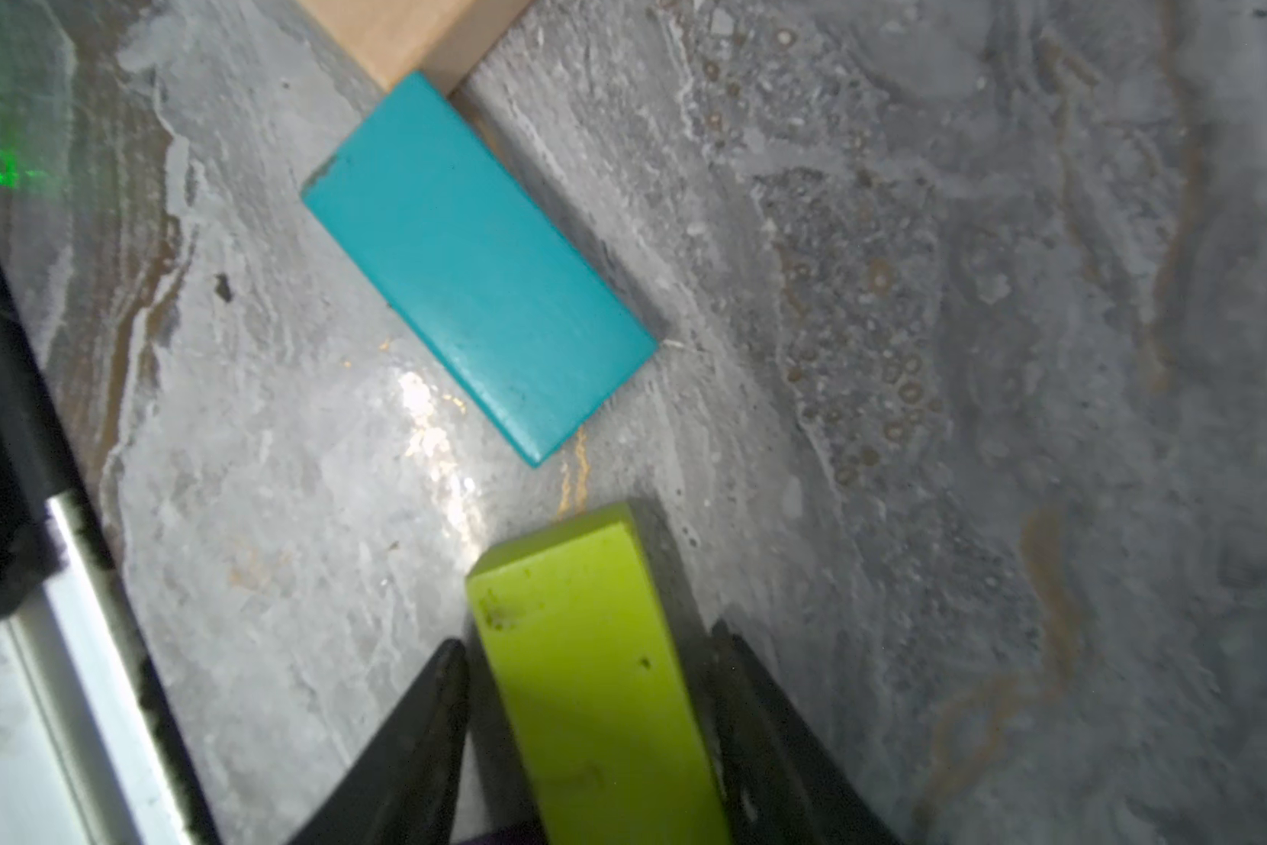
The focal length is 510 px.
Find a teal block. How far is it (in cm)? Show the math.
Position in the image: (442, 229)
Edges: (355, 131), (597, 408)
Size in the image = √((597 − 355)² + (408 − 131)²) = 368 px
Real size ≈ 5.9 cm
Distance from the camera = focal length × real size / size in the image = 510 × 5.9 / 368 = 8.2 cm
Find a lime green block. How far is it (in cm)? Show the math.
Position in the image: (559, 588)
Edges: (511, 727), (679, 671)
Size in the image = √((679 − 511)² + (727 − 671)²) = 177 px
Real size ≈ 2.7 cm
Distance from the camera = focal length × real size / size in the image = 510 × 2.7 / 177 = 7.8 cm
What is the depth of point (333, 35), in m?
0.088
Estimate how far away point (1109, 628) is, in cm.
9.3
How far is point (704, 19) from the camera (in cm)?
9.5
